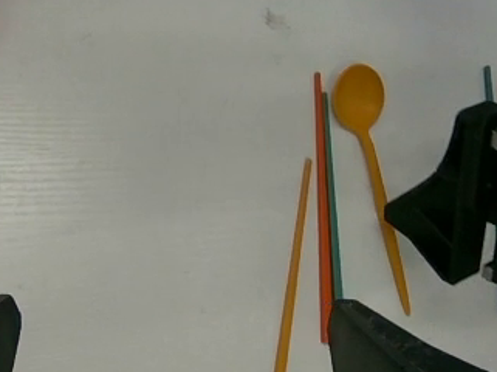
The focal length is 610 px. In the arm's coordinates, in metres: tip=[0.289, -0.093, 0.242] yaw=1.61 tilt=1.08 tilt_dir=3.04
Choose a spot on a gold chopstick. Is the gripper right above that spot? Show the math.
Gold chopstick: at (290, 299)
Going straight down, the gripper lands at: (91, 333)
Error right in the image ~ 0.128 m
Error up in the image ~ 0.023 m
Image right, in the arm's axes = (cos(yaw), sin(yaw)) = (cos(1.61), sin(1.61)) = (-0.039, 0.999)
Image up, in the arm's axes = (-sin(yaw), cos(yaw)) = (-0.999, -0.039)
Move = error right * image right + error up * image up = 0.128 * (-0.039, 0.999) + 0.023 * (-0.999, -0.039) = (-0.028, 0.127) m
Goal = tip + move = (0.289, -0.093) + (-0.028, 0.127) = (0.261, 0.034) m
Length of the move = sqrt((-0.028)**2 + 0.127**2) = 0.130 m
Lined up (within 0.02 m)? 0.130 >= 0.02, so no
